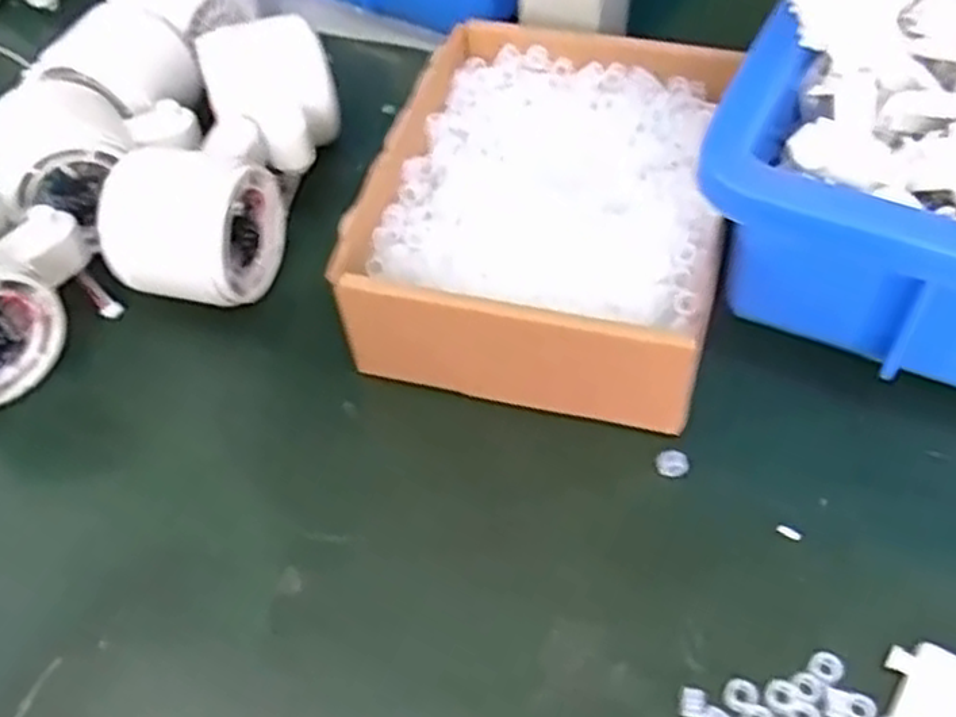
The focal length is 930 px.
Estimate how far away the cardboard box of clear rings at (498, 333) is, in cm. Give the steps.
Opposite edges: (568, 31), (497, 402)
Real span ≈ 15.4 cm
Span in the image = sqrt((568 - 497)^2 + (402 - 31)^2) = 378 px
Distance from the camera = focal length * real span / span in the image = 930 * 15.4 / 378 = 37.9 cm
